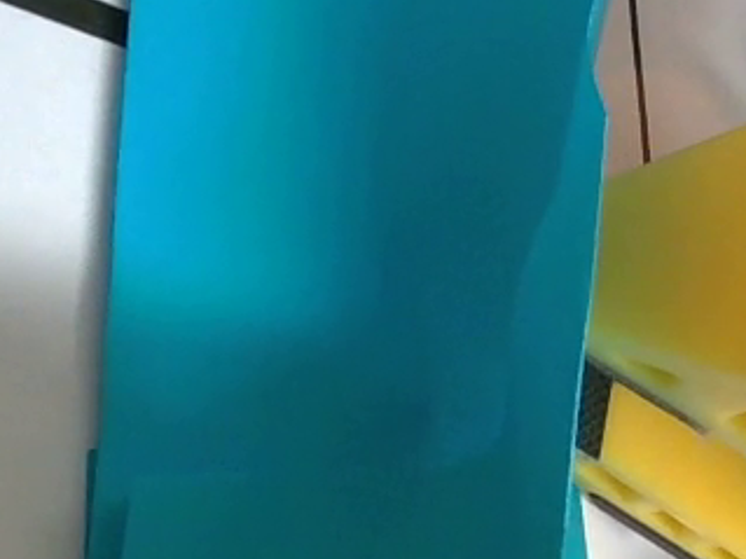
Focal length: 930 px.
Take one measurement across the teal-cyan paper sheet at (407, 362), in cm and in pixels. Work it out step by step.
Real span ~ 4.5 cm
Endpoints: (106, 340), (579, 376)
Apparent span = sqrt((579 - 106)**2 + (376 - 340)**2) = 474 px
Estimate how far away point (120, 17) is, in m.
0.092
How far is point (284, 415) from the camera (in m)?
0.104
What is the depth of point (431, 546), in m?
0.110
